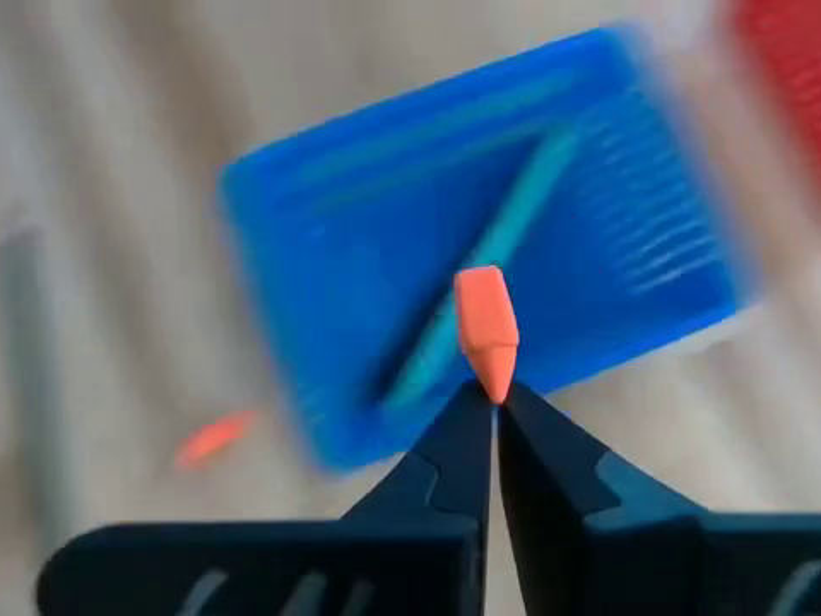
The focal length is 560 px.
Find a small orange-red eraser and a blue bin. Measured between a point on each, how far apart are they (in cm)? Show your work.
Small orange-red eraser: pixel (484, 329), depth ≈ 10.2 cm
Blue bin: pixel (476, 240), depth ≈ 23.8 cm
Offset across the image ≈ 3.4 cm
Depth offset = 23.8 − 10.2 = 13.6 cm
Straight-line distance = √(offset across the image² + depth offset²) = √(3.4² + 13.6²) = 14.0 cm
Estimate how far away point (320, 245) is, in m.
0.241
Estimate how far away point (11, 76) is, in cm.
25.2
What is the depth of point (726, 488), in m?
0.233
